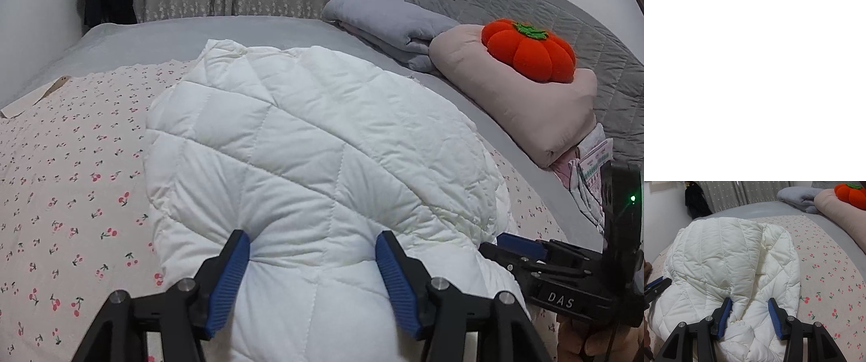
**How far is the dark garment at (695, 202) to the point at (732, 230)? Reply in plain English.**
My estimate is 214.3 cm.

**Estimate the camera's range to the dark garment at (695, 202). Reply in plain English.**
It's about 128.1 cm away.

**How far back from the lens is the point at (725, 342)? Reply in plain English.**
I'd estimate 6.4 cm.

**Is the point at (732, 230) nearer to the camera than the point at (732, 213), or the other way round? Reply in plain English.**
That's the point at (732, 230).

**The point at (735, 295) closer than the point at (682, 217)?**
yes

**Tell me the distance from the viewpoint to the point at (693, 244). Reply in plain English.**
It's roughly 12.3 cm from the lens.

